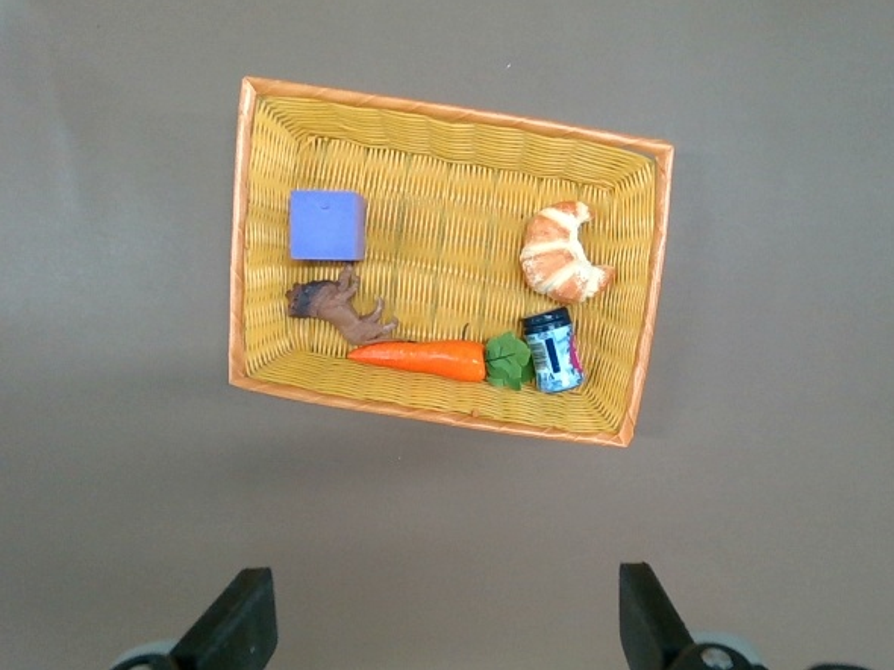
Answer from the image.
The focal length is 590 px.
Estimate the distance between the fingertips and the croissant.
42.5 cm.
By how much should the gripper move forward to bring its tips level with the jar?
40.8 cm.
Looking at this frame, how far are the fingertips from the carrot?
42.6 cm.
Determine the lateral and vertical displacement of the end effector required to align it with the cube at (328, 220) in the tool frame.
13.3 cm left, 14.3 cm up.
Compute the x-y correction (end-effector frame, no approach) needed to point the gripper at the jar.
7.5 cm right, 3.3 cm up.
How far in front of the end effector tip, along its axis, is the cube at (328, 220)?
39.4 cm.
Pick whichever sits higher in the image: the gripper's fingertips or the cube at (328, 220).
The cube at (328, 220).
